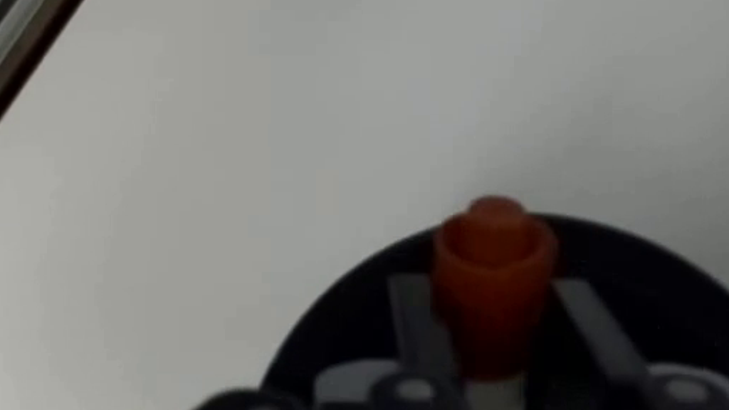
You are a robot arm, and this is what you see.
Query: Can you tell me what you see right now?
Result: I see an out-of-focus orange, roughly cylindrical object between my dark gripper fingers, with a round black shape around them and a plain pale grey surface filling most of the view.
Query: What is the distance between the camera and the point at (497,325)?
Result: roughly 161 mm
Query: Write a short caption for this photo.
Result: A blurry orange object sits between dark gripper fingers above a pale surface.
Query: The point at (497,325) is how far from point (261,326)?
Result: roughly 109 mm
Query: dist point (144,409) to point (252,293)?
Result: roughly 39 mm
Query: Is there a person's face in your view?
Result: No, there is no face in view.
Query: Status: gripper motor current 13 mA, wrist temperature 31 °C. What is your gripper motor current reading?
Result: My gripper motor current is 13 mA.
